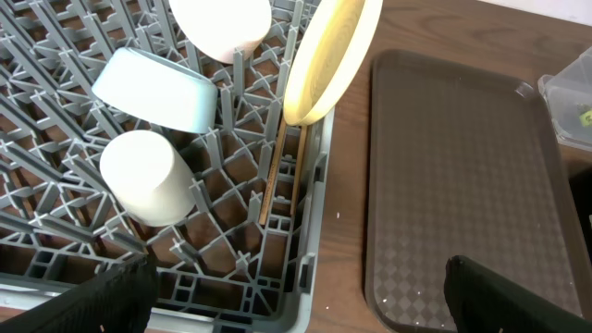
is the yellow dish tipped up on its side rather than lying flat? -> Yes, the yellow dish is tipped up on its side.
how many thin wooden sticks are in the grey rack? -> There are two thin wooden sticks in the rack.
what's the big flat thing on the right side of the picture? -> It's a dark grey-brown rectangular tray with rounded corners.
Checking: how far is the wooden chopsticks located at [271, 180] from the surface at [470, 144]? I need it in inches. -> Roughly 12.1 inches in a straight line.
